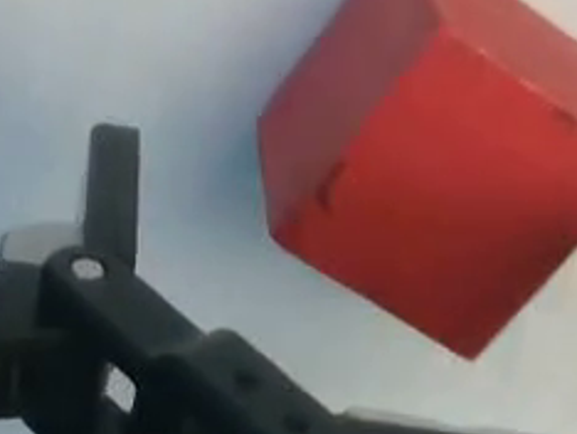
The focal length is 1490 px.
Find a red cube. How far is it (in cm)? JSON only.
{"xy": [445, 144], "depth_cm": 25.7}
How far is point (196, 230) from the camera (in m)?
0.325
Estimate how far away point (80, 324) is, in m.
0.178
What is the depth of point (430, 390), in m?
0.351
